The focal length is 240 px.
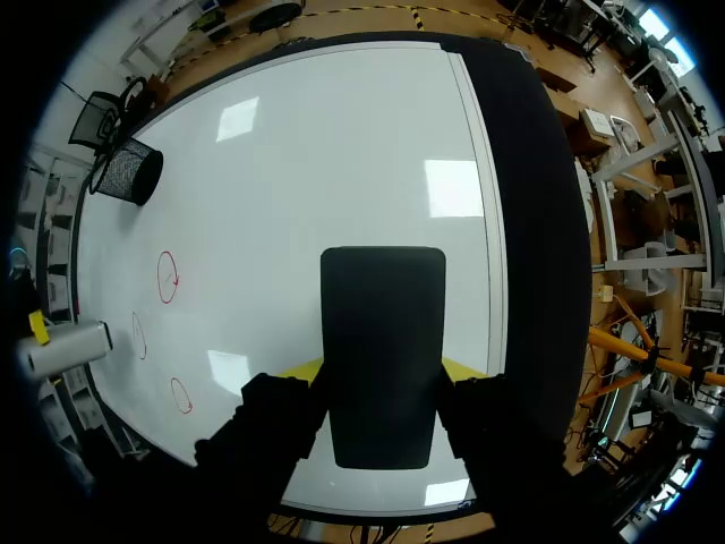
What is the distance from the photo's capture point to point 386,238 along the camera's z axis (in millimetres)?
187

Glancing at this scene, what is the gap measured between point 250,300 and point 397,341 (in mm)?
157

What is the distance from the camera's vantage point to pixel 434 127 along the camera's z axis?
7.35 inches

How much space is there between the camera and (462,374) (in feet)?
0.295

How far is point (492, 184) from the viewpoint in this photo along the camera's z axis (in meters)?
0.184

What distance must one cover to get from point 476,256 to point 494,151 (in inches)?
4.16

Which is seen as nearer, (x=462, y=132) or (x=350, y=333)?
(x=350, y=333)

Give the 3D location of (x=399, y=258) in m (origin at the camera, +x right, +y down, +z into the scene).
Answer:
(0.008, -0.005, 0.086)

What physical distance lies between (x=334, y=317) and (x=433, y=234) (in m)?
0.123

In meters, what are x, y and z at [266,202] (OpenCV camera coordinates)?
(-0.098, -0.063, 0.191)

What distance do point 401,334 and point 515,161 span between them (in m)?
0.205

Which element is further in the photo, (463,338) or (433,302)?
(463,338)

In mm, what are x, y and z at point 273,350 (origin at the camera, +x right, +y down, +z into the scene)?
(-91, 69, 190)

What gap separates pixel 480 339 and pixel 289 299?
165 millimetres

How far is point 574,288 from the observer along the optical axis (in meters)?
0.182

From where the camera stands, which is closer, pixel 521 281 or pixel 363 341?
pixel 363 341

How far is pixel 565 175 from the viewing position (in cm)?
18.2

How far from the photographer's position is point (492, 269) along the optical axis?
0.183 m

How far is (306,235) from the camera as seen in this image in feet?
0.622

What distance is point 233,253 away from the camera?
0.192m

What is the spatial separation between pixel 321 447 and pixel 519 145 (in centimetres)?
36.3
